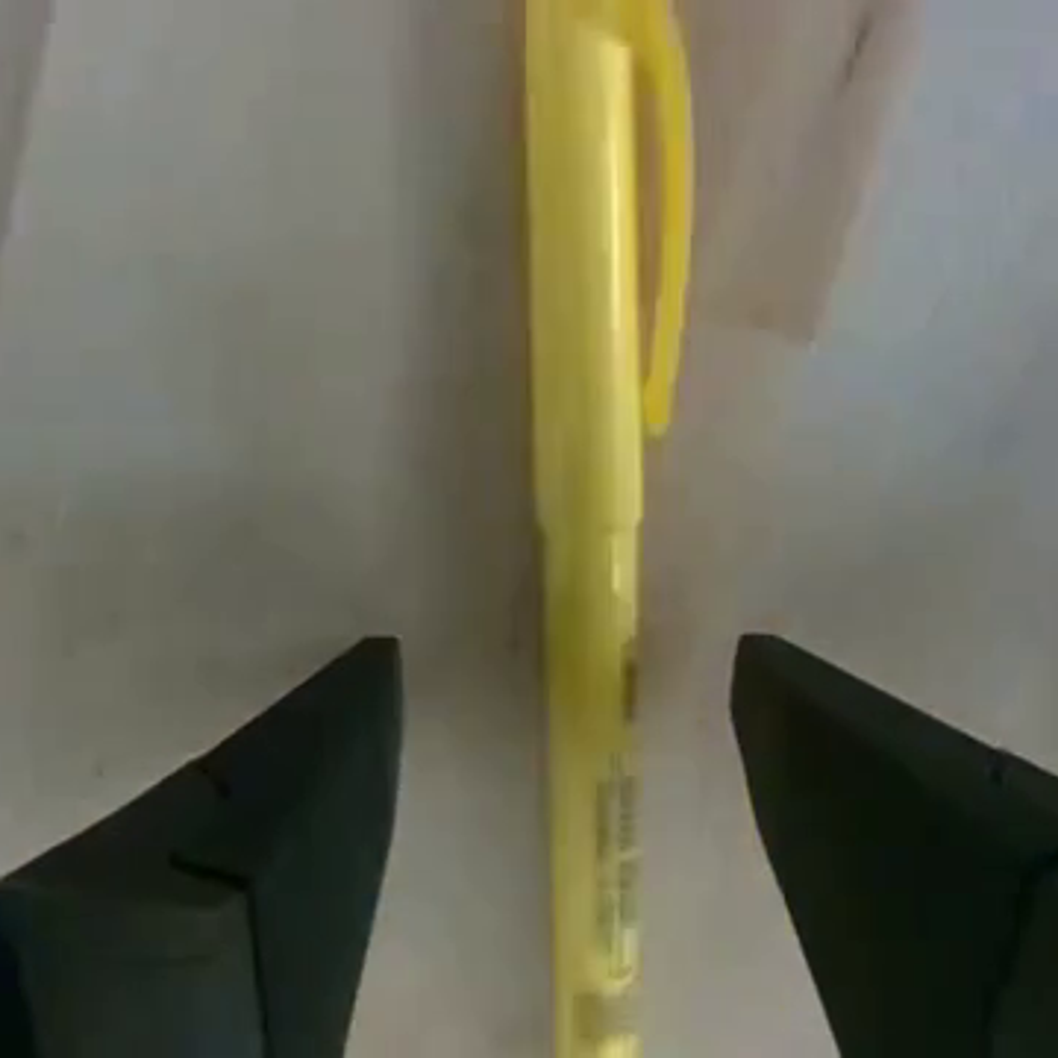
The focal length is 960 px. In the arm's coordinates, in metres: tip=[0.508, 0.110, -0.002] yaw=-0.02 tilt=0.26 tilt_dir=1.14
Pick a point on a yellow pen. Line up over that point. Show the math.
Yellow pen: at (586, 589)
Spot straight below the gripper: (594, 694)
Error right in the picture: about -0.001 m
Error up in the picture: about 0.013 m
Picture right, in the arm's axes = (cos(yaw), sin(yaw)) = (cos(-0.02), sin(-0.02)) = (1.000, -0.020)
Picture up, in the arm's axes = (-sin(yaw), cos(yaw)) = (0.020, 1.000)
Move = error right * picture right + error up * picture up = -0.001 * (1.000, -0.020) + 0.013 * (0.020, 1.000) = (-0.001, 0.013) m
Goal = tip + move = (0.508, 0.110) + (-0.001, 0.013) = (0.507, 0.123) m
Distance to move = sqrt((-0.001)^2 + 0.013^2) = 0.013 m
Lined up to begin with (within 0.02 m)? 0.013 < 0.02, so yes
